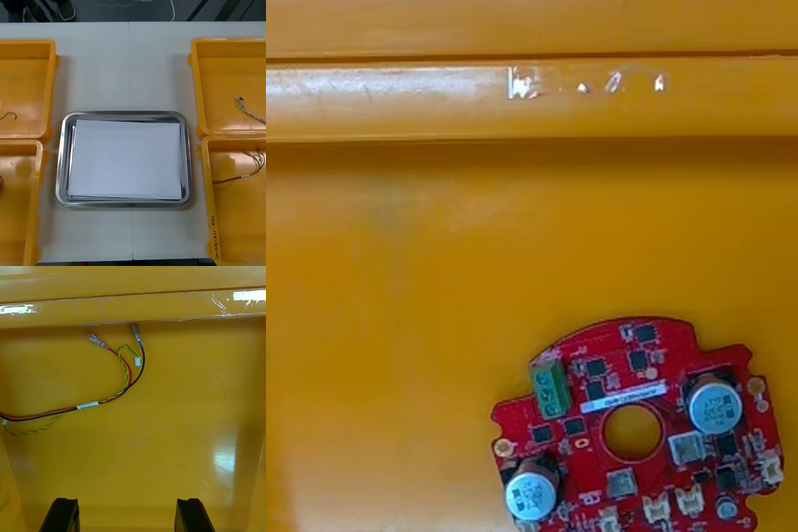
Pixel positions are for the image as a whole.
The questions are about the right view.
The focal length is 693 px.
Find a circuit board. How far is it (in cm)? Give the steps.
Location: (633, 444)
Opposite edges: (505, 484), (774, 417)
Size in the image = √((774 − 505)² + (484 − 417)²) = 277 px
True size ≈ 8.8 cm
Depth = focal length × true size ÷ size in the image = 693 × 8.8 ÷ 277 = 22.0 cm
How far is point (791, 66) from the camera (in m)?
0.137
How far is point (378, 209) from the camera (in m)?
0.208
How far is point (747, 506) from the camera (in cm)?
24.2
